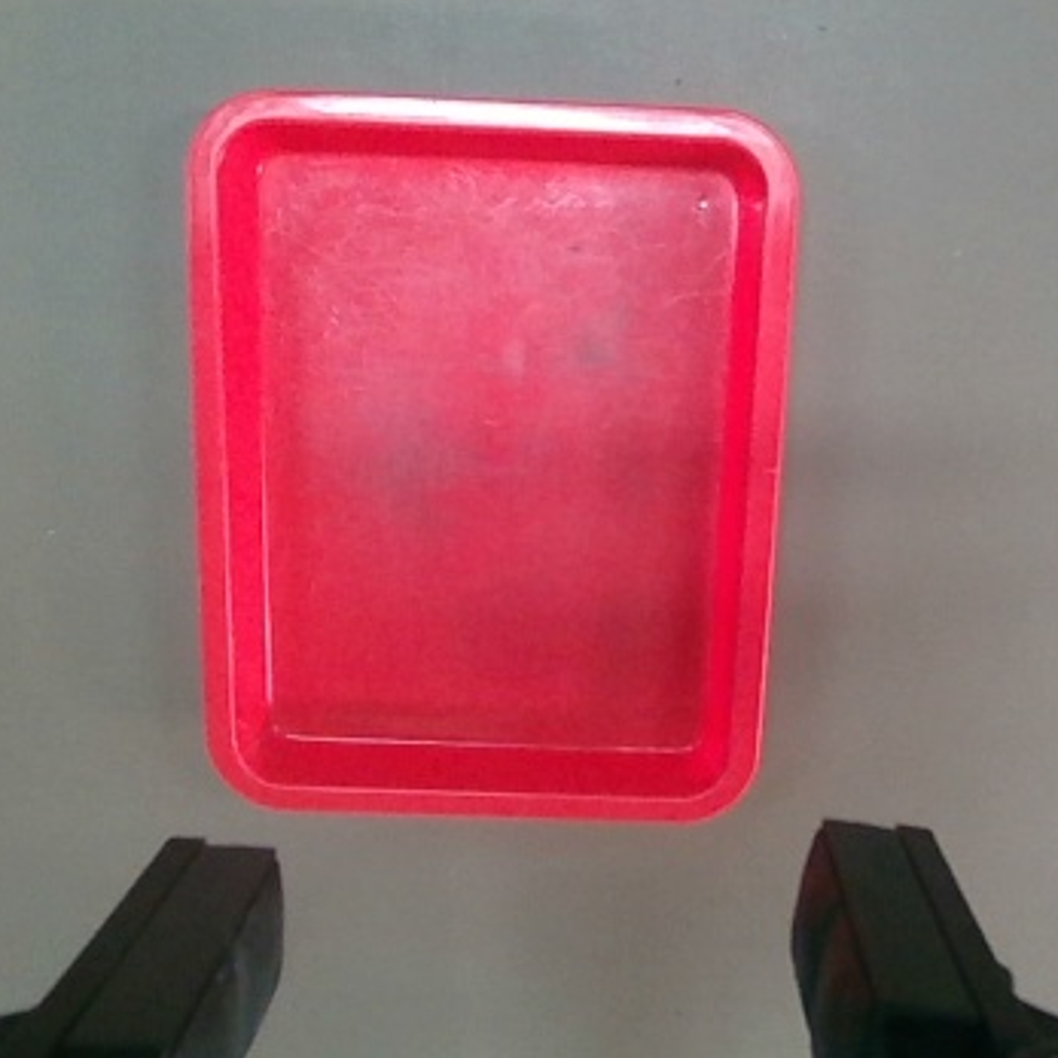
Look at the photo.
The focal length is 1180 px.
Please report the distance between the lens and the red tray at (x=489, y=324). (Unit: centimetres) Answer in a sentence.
It's roughly 54.9 cm from the lens.
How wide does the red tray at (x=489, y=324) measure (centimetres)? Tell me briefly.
About 26.1 cm across.
